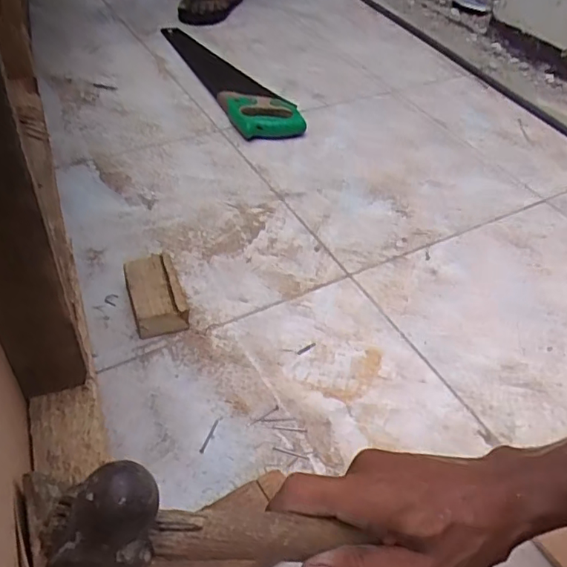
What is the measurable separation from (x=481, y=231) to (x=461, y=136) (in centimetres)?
28.2

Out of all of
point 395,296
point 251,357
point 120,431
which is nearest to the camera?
point 120,431

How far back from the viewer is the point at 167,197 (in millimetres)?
831

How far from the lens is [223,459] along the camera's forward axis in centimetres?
54.8

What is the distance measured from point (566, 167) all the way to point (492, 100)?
228mm

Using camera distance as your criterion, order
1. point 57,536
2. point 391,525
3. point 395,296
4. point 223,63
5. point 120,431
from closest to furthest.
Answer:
point 57,536
point 391,525
point 120,431
point 395,296
point 223,63

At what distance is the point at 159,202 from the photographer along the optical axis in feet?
2.700

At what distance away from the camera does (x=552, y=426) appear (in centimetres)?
60.6

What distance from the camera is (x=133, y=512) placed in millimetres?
222

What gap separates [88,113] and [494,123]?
2.504ft

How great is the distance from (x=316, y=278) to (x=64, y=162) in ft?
1.528

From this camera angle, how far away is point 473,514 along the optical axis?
27.5 cm

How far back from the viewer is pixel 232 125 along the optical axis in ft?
3.256

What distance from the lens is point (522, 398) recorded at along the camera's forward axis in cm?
63.0

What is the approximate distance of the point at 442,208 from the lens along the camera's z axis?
860 mm

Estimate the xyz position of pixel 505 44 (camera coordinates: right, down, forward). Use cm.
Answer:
(50.8, -54.9, 124.8)

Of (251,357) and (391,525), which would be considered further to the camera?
(251,357)

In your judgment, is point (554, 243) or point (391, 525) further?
point (554, 243)

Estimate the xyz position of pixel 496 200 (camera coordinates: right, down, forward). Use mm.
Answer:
(346, -135, 882)

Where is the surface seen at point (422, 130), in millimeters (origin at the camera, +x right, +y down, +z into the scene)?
(258, -283, 1010)

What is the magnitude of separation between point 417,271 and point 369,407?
23.6 cm

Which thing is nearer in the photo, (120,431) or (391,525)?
(391,525)

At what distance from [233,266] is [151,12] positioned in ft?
3.009
